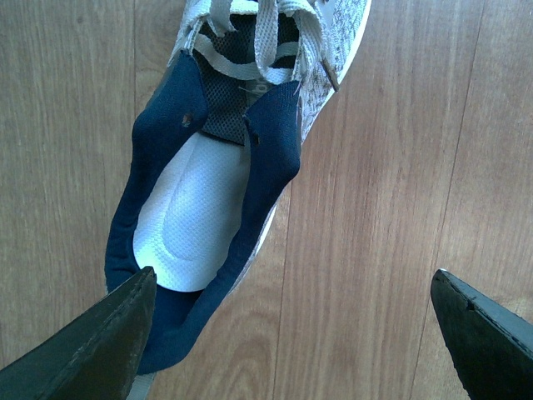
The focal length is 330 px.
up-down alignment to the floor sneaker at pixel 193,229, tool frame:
down 3 cm
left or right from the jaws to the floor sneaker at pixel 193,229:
left
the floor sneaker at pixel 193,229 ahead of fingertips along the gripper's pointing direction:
6 cm
